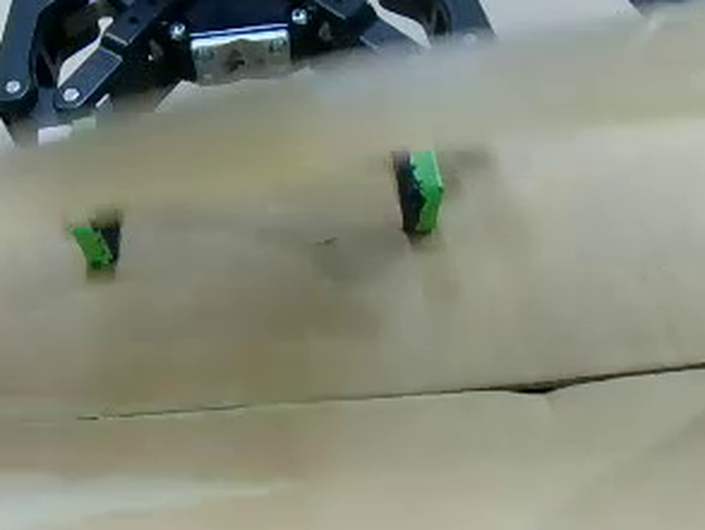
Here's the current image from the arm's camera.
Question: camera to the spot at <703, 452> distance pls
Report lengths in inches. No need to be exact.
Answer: Around 12 inches.

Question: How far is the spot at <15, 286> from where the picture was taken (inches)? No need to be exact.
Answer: It's roughly 15 inches from the lens.

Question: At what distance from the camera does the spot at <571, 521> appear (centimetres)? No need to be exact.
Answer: I'd say 28 centimetres.

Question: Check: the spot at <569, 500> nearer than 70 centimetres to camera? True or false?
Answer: true

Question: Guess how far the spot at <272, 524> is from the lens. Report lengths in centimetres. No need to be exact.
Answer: Looks like 29 centimetres.

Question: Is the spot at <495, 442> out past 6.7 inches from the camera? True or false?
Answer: true

